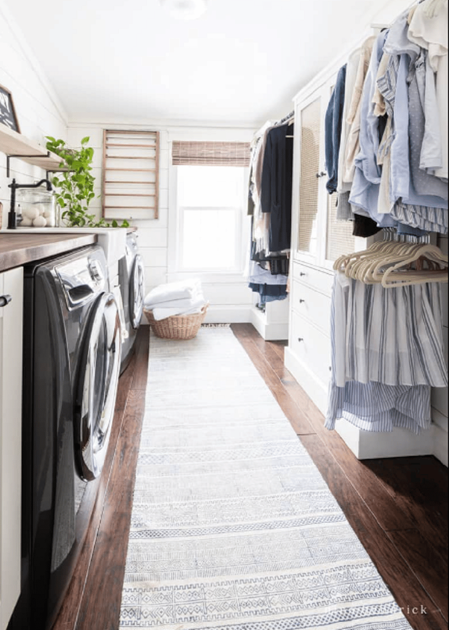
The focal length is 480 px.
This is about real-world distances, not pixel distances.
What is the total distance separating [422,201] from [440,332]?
0.95 m

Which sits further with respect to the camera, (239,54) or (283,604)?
(239,54)

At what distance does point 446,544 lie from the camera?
33 cm

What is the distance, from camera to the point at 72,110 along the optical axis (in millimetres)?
4520

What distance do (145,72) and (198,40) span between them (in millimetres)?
680

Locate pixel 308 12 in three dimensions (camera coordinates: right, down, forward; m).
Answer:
(0.49, -1.75, 2.77)

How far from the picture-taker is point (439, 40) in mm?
405

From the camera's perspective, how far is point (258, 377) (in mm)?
3240

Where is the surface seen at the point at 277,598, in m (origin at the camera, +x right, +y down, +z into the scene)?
(0.14, 0.76, 1.28)

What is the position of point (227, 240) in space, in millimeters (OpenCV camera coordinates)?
(34, -786, 5078)

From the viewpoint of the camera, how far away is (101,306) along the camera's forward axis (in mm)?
1399

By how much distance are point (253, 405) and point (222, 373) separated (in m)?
0.65

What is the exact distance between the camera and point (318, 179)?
2.77 m

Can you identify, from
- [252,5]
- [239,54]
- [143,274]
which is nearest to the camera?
[252,5]

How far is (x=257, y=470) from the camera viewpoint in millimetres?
1972

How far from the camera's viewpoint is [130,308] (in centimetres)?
331

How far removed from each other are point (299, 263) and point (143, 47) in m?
1.82

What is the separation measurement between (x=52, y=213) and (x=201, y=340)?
5.90 ft

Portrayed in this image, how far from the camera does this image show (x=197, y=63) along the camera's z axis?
3518 mm

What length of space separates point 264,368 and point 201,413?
97cm

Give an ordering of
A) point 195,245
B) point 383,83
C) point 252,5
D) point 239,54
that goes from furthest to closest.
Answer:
1. point 195,245
2. point 239,54
3. point 252,5
4. point 383,83

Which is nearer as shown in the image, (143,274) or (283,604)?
(283,604)
